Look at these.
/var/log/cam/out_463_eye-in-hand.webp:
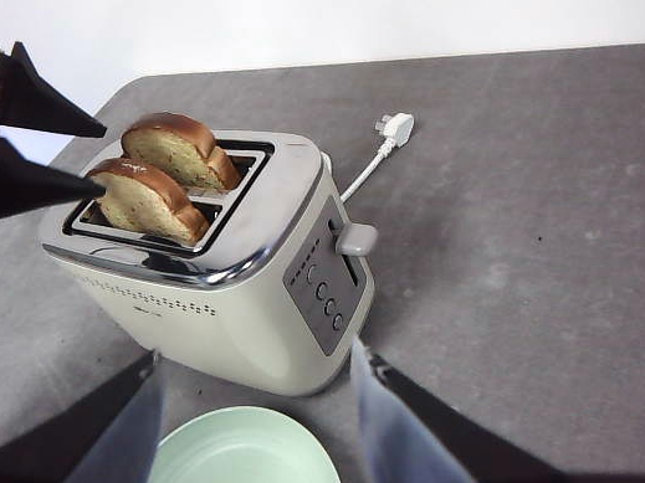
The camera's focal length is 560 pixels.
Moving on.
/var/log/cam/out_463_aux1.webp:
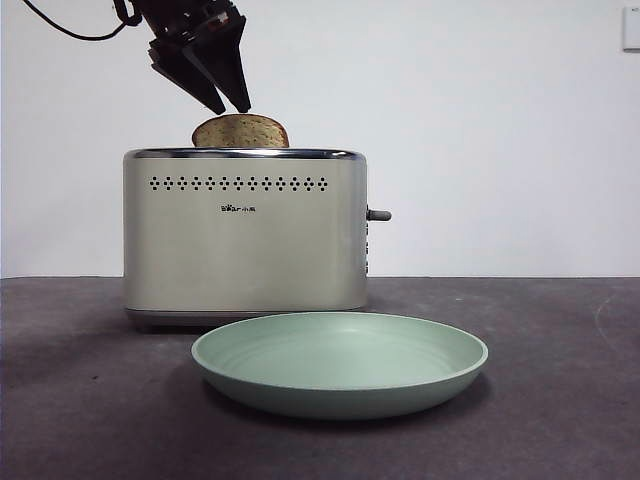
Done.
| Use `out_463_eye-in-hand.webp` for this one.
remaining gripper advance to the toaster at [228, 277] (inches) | 9.1 |
